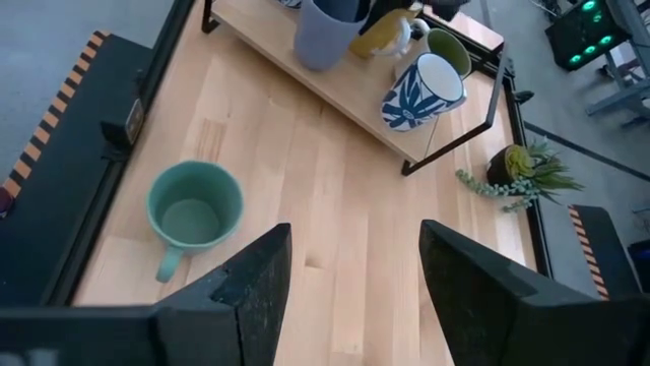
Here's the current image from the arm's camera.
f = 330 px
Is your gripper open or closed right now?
It is open.

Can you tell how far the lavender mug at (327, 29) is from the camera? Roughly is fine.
About 421 millimetres.

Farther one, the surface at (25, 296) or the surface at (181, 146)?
The surface at (181, 146).

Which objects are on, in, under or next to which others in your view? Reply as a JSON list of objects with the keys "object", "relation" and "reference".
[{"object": "green mug", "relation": "on", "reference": "wooden tabletop"}, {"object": "blue and white patterned mug", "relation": "on", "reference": "wooden shelf"}, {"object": "lavender cup", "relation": "on", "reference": "wooden shelf"}, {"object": "potted succulent", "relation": "next to", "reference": "wooden shelf"}]

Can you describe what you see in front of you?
I see a wooden tabletop with a green mug standing on it, a raised wooden shelf holding several mugs and cups, a potted succulent to the right, and my two dark gripper fingers in the foreground.

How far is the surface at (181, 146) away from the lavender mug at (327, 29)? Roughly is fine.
About 243 millimetres.

